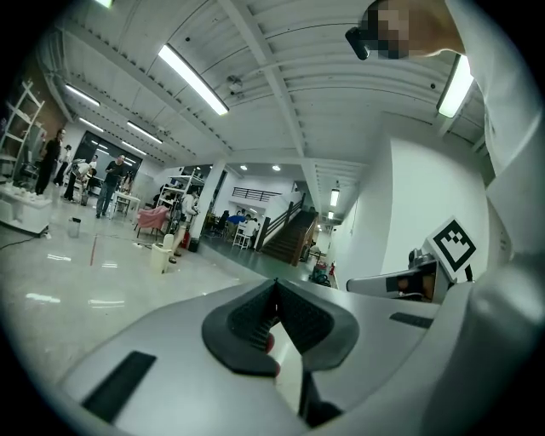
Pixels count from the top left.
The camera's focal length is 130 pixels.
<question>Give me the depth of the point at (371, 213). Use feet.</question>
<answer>4.9 feet</answer>
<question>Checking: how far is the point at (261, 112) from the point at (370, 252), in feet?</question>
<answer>8.4 feet</answer>
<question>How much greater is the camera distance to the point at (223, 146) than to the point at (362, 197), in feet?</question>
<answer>2.3 feet</answer>
